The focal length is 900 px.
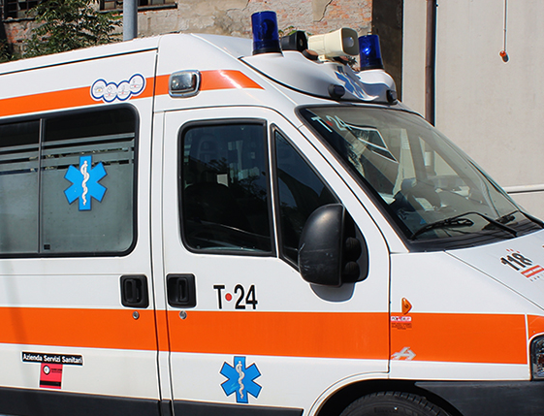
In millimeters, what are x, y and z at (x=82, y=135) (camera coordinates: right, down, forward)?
(-1107, -426, 5245)

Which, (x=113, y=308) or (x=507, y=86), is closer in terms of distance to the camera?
(x=113, y=308)

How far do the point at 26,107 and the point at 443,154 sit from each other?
252cm

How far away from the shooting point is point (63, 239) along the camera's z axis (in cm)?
524

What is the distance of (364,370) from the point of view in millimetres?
4418

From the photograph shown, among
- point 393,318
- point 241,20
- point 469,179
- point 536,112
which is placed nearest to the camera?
point 393,318

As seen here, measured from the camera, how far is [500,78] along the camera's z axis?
12.9 m

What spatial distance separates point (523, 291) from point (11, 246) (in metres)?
3.00

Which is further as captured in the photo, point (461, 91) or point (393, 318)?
point (461, 91)

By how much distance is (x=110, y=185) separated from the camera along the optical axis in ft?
16.8

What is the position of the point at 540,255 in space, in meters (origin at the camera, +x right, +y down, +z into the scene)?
(1.39, 0.25, 4.77)

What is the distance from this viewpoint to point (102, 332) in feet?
16.6

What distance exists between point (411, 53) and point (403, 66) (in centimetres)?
21

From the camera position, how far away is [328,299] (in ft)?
14.7

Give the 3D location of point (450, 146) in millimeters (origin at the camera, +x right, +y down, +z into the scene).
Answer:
(1083, -369, 5585)

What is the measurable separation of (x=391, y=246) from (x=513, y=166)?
29.4 feet

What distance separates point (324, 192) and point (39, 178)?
6.04ft

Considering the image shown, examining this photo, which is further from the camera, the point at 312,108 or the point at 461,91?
the point at 461,91

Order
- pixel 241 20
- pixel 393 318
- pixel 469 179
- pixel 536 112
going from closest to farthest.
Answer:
pixel 393 318, pixel 469 179, pixel 536 112, pixel 241 20

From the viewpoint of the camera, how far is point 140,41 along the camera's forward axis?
5.19m

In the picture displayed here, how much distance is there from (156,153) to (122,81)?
0.51 m

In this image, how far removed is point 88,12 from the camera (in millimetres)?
17006

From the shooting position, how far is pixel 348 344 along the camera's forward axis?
175 inches
